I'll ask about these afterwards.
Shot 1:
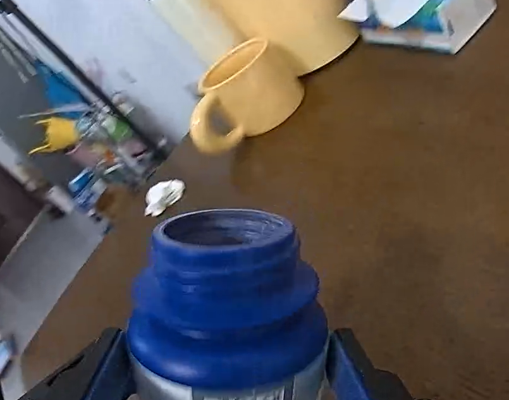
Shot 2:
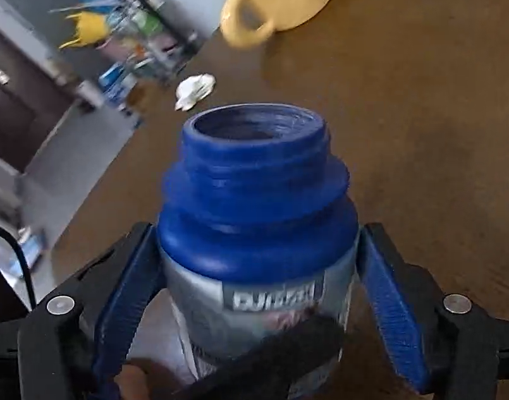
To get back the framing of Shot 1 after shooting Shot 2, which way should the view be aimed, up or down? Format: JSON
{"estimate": "up"}
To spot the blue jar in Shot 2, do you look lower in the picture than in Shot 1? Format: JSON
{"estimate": "no"}
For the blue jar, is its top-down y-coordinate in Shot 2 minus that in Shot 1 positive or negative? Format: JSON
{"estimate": "negative"}
